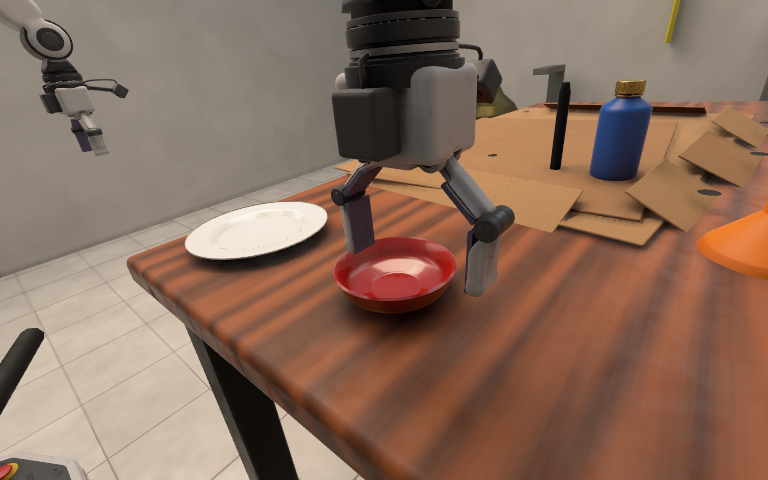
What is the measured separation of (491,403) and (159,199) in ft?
9.851

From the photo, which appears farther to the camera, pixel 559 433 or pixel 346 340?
pixel 346 340

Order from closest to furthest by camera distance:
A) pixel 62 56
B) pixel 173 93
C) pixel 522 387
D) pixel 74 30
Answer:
pixel 522 387, pixel 62 56, pixel 74 30, pixel 173 93

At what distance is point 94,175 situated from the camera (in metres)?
2.316

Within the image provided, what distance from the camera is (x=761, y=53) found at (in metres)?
2.076

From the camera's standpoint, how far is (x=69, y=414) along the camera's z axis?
1157mm

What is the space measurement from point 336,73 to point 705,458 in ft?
12.910

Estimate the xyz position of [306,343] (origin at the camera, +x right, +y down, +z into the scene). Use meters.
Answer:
(-0.061, 0.081, 0.280)

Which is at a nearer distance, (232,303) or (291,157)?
(232,303)

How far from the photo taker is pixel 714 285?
0.301m

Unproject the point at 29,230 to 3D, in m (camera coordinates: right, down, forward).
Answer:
(-2.131, -0.057, 2.139)

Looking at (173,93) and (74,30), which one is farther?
(173,93)

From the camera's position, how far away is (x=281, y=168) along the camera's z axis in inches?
132.91

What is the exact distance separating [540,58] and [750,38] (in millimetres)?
1190

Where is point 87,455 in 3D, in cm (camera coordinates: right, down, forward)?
(-85.0, 61.8, 102.1)

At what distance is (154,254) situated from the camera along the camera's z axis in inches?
17.76

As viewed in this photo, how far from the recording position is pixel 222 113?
284.6 cm

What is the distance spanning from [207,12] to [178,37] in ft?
0.996

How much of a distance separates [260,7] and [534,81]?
2305 millimetres

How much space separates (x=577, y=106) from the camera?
102.2 centimetres

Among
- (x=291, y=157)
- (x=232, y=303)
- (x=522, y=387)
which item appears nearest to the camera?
(x=522, y=387)

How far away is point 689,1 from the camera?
2179 millimetres

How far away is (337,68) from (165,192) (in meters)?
2.044
